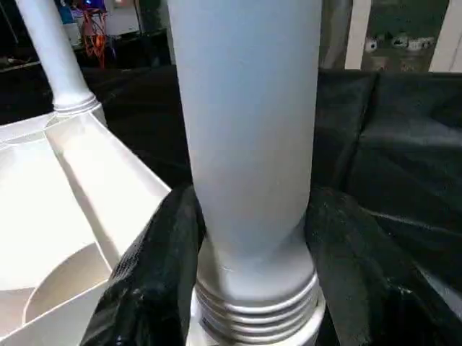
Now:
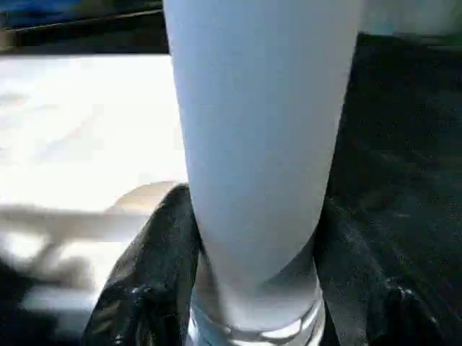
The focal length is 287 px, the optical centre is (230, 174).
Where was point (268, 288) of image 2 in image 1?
moved
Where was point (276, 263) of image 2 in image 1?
moved
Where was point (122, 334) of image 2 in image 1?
on the gripper
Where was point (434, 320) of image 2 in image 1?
on the gripper
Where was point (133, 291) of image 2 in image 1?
on the gripper
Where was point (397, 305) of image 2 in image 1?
on the gripper
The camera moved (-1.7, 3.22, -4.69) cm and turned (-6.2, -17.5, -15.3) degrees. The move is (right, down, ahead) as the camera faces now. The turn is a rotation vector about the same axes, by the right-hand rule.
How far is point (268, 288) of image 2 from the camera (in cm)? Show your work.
Match in image 1: it moved, so can't triangulate
Depth: about 7.7 cm
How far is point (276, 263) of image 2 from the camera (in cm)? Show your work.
Match in image 1: it moved, so can't triangulate
Depth: about 7.3 cm
